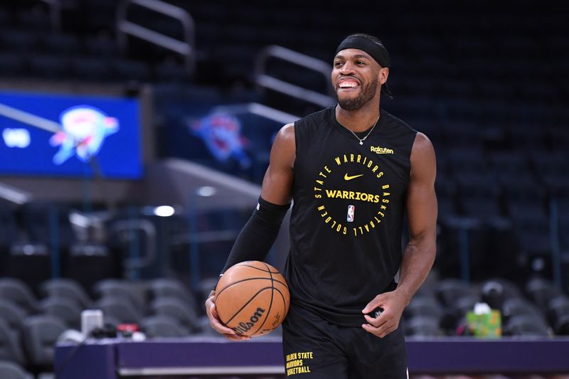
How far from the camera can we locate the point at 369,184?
20.6 feet

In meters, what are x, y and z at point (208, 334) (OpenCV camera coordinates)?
(-0.56, 1.07, 13.51)

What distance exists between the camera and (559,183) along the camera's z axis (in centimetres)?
2300

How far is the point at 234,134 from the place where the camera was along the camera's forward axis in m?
20.0

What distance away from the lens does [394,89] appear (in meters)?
27.4

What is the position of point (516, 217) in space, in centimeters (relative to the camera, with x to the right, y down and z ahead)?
(263, 31, 2080)

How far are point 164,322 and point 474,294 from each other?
5.16 metres

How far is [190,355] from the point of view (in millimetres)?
8489

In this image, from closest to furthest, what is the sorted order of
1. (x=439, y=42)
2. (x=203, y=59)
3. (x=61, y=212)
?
1. (x=61, y=212)
2. (x=203, y=59)
3. (x=439, y=42)

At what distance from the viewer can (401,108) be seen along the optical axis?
83.8 feet

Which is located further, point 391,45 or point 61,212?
point 391,45

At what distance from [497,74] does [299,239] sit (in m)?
24.1

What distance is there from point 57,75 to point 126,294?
7.25 meters

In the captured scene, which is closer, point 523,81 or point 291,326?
point 291,326

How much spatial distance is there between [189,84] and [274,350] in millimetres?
16160

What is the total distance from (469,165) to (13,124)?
20.7 feet

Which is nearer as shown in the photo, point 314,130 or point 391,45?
point 314,130

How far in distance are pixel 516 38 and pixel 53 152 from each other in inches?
549

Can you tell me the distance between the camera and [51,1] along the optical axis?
24.8 metres

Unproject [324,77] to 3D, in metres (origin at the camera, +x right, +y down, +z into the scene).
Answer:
(0.58, -1.61, 26.44)

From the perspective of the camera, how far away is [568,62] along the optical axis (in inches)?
1242

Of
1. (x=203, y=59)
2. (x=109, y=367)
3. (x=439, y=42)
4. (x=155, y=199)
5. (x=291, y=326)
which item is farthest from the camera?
(x=439, y=42)

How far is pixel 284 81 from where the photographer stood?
84.5 feet
